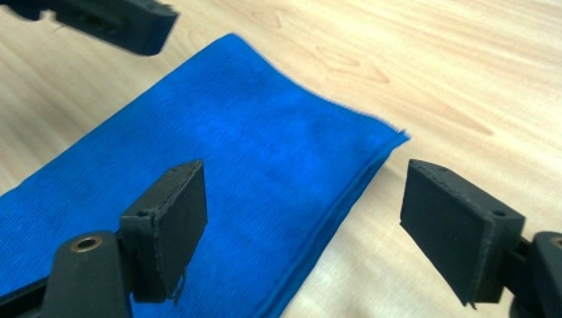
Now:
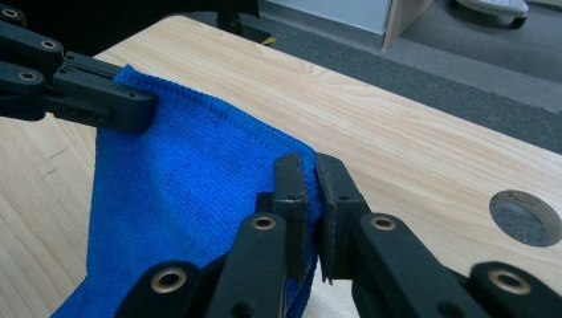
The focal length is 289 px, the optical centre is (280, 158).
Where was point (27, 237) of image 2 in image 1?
[44, 87]
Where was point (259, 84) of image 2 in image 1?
out of view
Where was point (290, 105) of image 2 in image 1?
out of view
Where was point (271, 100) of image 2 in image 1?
out of view
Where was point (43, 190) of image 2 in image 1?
[56, 43]
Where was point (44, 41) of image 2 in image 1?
moved
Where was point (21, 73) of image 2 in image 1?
out of view
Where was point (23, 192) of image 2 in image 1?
[32, 44]
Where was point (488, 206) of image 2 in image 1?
out of view
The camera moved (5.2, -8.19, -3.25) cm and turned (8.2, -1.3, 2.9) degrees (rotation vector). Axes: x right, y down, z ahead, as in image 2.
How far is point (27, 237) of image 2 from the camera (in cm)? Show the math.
In image 1: (44, 87)
Lens distortion: small
Without the rotation = (44, 87) rotated by (-8.2, 1.3, -2.9) degrees = (57, 142)
Shift in y = 142 - 237 = -95 px
Pixels from centre = 142 - 158 = -16 px
Depth = (focal length * move down - pixels from centre * move ahead) / shift = (289 * (-8.19) - (-16) * (-3.25)) / (-95) = (-2366.91 - 52) / (-95) = -2418.91 / (-95) = 25.5 cm
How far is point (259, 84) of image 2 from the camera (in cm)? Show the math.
In image 1: out of view, so can't triangulate
Estimated depth ~ 35.8 cm
